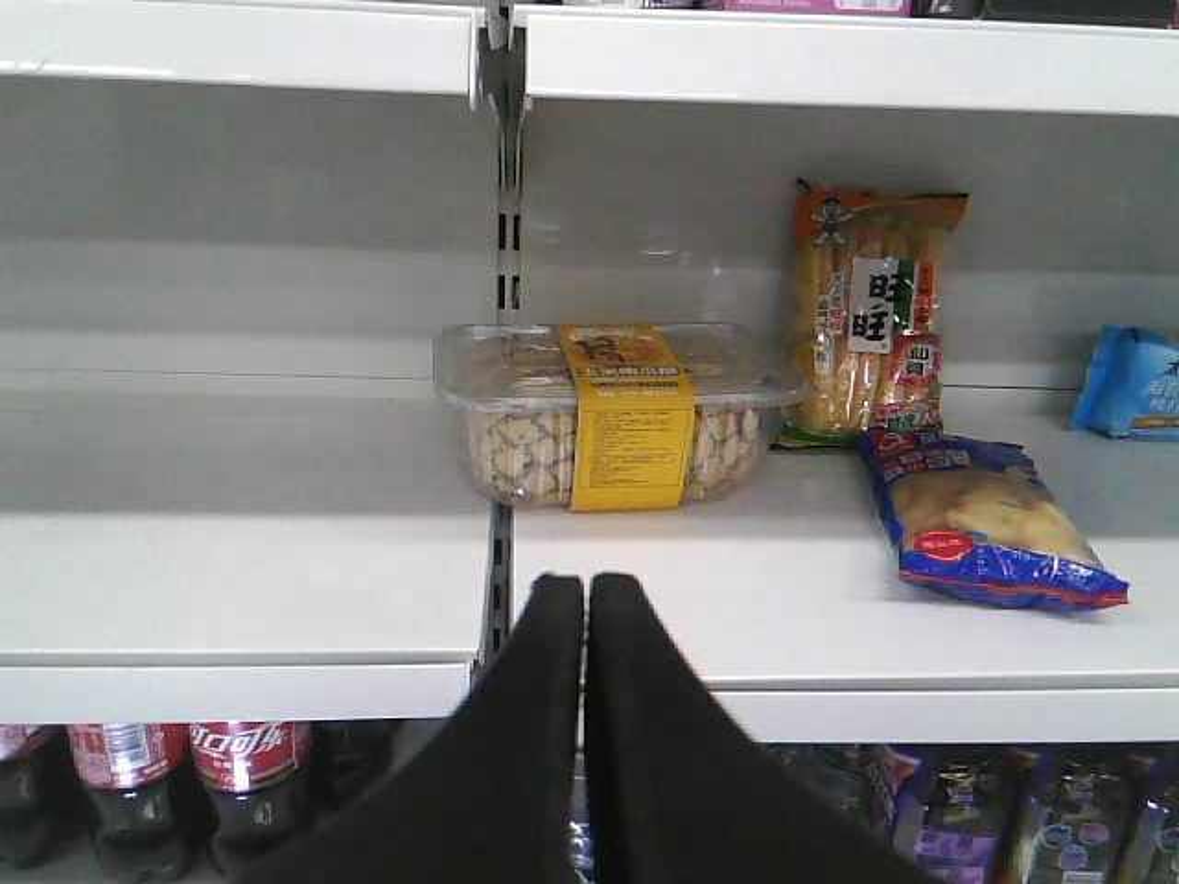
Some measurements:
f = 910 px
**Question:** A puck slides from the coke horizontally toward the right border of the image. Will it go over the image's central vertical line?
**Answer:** Yes.

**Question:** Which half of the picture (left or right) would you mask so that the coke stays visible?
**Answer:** Right.

